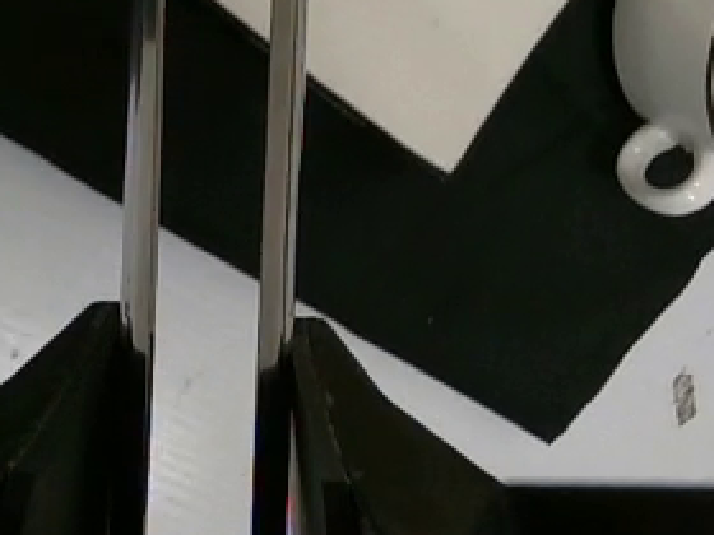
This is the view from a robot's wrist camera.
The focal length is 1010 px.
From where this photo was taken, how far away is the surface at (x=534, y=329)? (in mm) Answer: 363 mm.
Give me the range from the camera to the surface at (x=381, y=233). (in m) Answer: 0.313 m.
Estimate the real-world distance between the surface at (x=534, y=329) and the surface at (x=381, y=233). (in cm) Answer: 8.1 cm.
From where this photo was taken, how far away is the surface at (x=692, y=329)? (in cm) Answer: 42.3 cm.
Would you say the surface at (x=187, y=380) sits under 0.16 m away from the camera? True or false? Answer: False.
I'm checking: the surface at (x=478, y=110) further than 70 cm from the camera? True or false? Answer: False.
